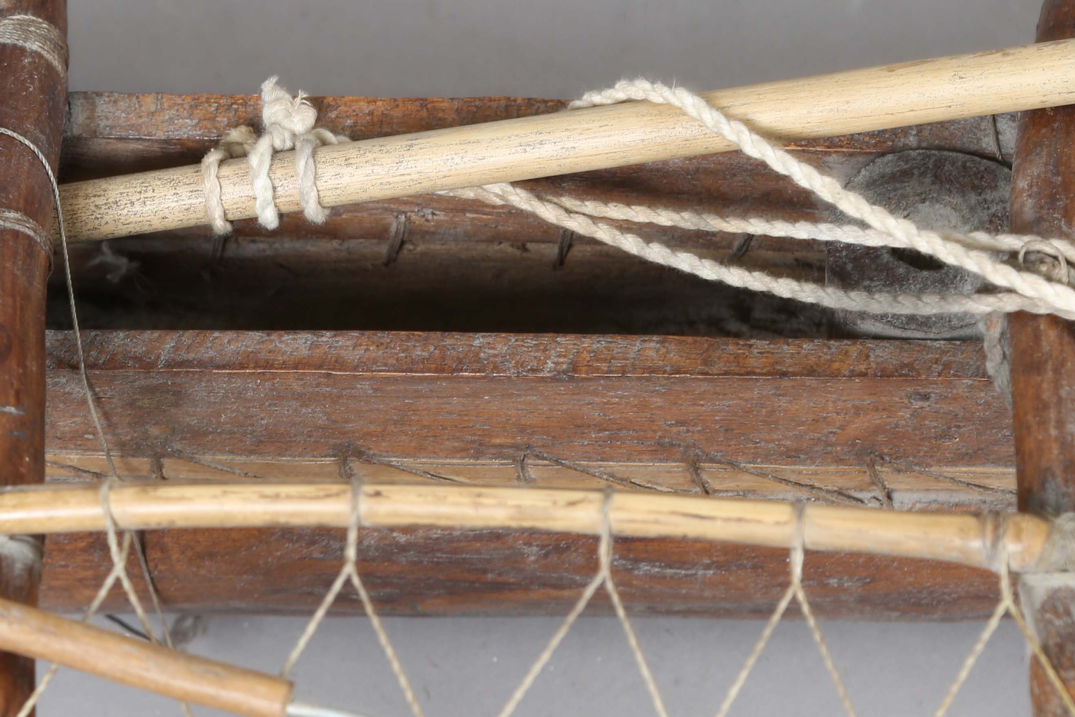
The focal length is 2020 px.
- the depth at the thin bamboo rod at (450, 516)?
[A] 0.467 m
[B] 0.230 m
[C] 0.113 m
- B
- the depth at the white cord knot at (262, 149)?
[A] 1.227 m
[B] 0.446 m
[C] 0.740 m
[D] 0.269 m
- D
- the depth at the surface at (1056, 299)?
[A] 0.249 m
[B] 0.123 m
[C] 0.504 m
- A
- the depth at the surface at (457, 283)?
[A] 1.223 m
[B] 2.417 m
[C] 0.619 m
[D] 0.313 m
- D
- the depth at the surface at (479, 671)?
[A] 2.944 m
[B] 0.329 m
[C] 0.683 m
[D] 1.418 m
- B
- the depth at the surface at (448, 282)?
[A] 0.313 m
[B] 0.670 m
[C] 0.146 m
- A
